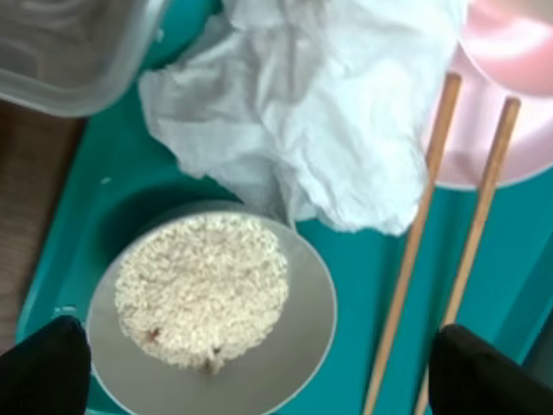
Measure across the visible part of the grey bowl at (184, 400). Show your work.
True size: about 11.9 cm
Edge pixels: (124, 407), (296, 235)
Apparent size = sqrt((296 - 124)^2 + (407 - 235)^2) = 243 px
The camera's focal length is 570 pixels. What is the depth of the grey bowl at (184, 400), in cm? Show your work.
Distance from the camera = focal length * true size / apparent size = 570 * 11.9 / 243 = 27.9 cm
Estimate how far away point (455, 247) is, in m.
0.344
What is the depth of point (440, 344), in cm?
9.3
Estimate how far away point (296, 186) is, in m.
0.262
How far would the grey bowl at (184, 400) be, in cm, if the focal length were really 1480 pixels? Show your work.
Distance from the camera = focal length * true size / apparent size = 1480 * 11.9 / 243 = 72.5 cm
